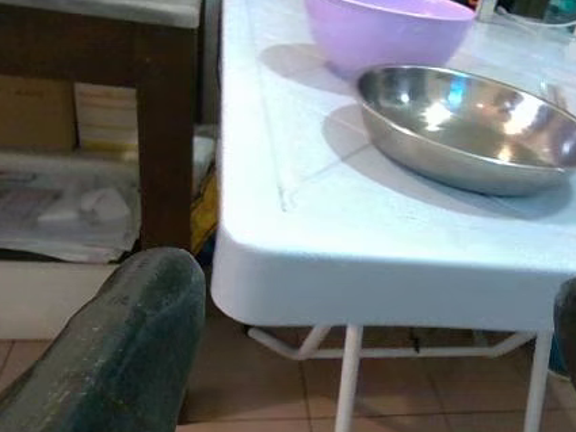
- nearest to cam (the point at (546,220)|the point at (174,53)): the point at (546,220)
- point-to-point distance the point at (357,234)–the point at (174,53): 43.0cm
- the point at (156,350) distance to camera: 7.7cm
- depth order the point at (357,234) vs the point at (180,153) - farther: the point at (180,153)
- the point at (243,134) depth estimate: 34.4cm
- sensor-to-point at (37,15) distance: 58.6cm
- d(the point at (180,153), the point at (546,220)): 49.0cm
